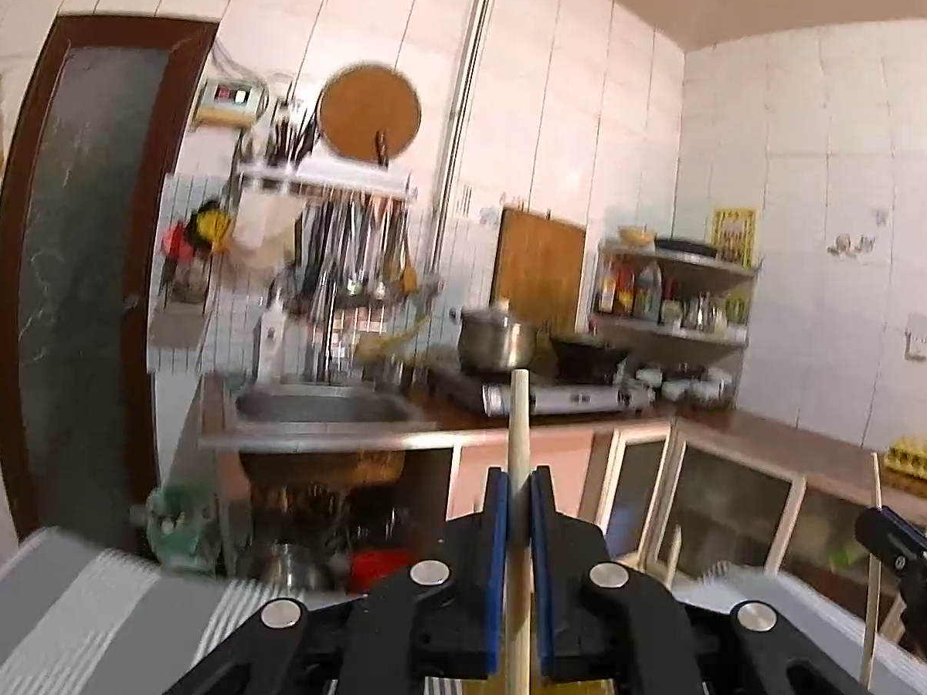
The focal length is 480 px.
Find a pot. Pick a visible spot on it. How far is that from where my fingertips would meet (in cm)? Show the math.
Where the fingertips would meet: pixel (515, 490), depth: about 13.1 cm
Pot: pixel (494, 342), depth: about 139.7 cm
Ahead = object depth - fingertip depth = 139.7 - 13.1 = 126.6 cm
Right of the fingertips: about -6.6 cm
Down from the fingertips: about -10.2 cm
Total distance = sqrt(ahead^2 + right^2 + down^2) = sqrt(126.6^2 + (-6.6)^2 + (-10.2)^2) = 127.2 cm
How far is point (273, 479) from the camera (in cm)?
98.4
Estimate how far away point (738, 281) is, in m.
2.028
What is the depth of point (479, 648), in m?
0.064
